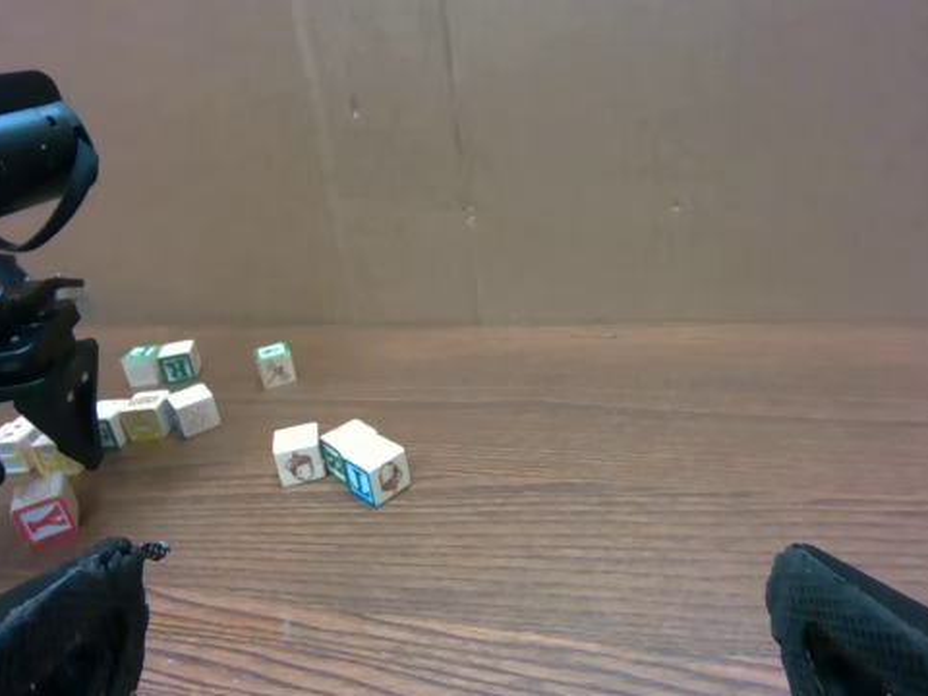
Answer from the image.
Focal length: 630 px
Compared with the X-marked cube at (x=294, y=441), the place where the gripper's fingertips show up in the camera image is lower.
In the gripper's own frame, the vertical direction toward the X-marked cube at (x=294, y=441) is down.
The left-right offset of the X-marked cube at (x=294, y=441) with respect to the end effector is 124 millimetres left.
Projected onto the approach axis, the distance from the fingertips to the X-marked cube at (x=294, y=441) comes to 294 millimetres.
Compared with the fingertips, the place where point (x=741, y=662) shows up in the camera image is lower.
